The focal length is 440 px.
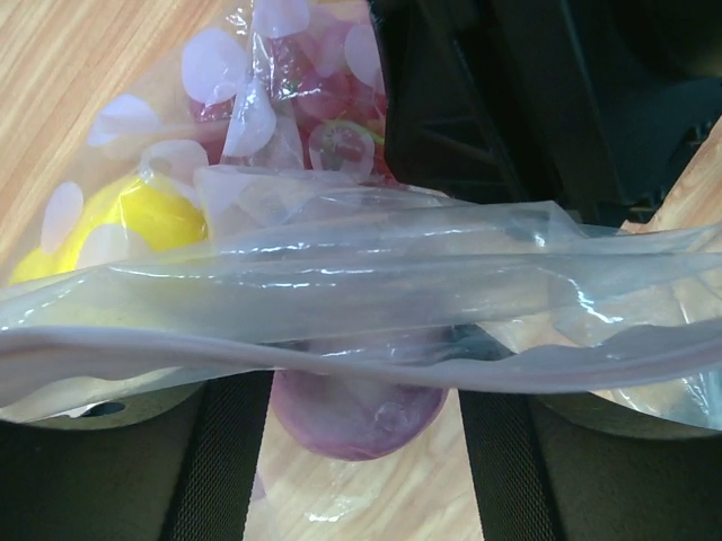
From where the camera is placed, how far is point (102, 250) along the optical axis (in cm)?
13.3

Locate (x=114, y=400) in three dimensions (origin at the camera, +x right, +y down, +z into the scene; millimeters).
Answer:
(-48, 24, 82)

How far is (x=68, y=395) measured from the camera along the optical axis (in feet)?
0.326

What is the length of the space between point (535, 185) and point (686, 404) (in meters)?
0.166

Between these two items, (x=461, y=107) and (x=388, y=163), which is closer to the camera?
(x=461, y=107)

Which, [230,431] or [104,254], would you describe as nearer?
[230,431]

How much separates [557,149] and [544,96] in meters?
0.010

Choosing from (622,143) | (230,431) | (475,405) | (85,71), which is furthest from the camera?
(85,71)

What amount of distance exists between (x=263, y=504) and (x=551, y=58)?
0.214 metres

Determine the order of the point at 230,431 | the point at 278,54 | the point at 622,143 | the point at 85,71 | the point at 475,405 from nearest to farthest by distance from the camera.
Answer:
1. the point at 622,143
2. the point at 230,431
3. the point at 475,405
4. the point at 278,54
5. the point at 85,71

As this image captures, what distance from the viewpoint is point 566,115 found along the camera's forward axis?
0.067 metres

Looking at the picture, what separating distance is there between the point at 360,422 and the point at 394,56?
0.100 m

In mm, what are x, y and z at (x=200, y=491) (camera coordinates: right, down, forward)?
(-31, 40, 81)

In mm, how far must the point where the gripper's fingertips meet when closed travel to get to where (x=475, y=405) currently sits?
46

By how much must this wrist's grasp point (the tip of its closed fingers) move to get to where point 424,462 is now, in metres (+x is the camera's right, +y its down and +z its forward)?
(0.027, 0.066, 0.052)

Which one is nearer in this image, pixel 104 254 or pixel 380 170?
pixel 104 254

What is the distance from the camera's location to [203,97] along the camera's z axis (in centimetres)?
15.4

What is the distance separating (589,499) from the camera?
0.060m

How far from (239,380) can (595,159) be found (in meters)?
0.087

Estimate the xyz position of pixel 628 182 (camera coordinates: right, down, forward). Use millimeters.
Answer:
(42, -15, 71)

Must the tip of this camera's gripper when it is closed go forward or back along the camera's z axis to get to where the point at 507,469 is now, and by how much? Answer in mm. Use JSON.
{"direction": "back", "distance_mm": 57}

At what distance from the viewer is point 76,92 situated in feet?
0.655

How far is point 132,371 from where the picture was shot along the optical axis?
9.3 centimetres

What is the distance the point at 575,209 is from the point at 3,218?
24.3 cm

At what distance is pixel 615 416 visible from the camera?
0.244 ft

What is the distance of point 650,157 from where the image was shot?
73mm

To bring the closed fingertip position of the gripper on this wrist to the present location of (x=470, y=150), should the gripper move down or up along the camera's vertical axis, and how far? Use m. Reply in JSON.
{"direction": "up", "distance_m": 0.051}
